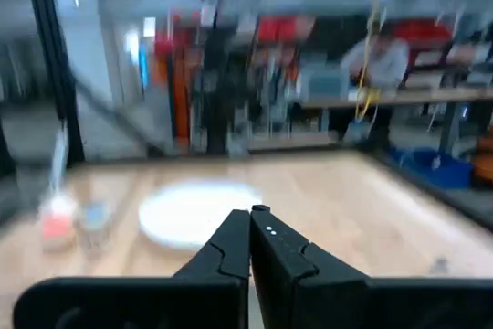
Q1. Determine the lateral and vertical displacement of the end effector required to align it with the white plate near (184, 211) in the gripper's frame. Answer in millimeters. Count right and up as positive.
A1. [-70, -191]

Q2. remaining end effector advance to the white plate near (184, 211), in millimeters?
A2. 345

